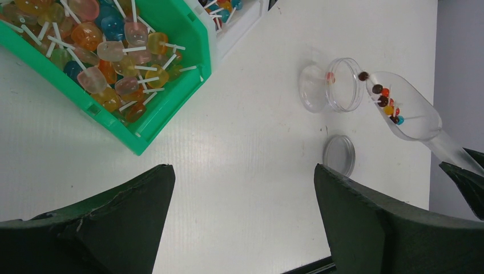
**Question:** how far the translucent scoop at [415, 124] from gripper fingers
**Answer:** 30.8cm

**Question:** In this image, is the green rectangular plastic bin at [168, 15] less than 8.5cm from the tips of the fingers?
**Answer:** no

